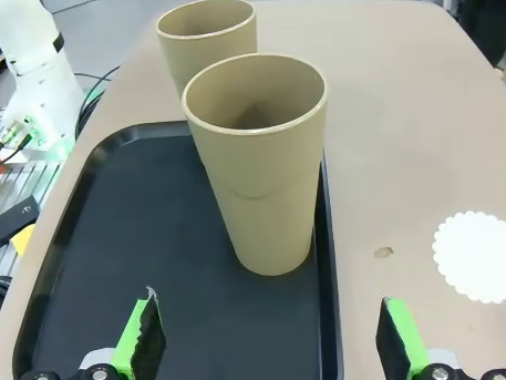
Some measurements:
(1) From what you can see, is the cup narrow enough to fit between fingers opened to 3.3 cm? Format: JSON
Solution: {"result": false}
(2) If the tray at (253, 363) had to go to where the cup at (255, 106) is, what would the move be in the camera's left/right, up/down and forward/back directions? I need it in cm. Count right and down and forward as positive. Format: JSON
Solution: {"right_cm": 0.2, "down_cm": -18.3, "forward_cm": 0.4}
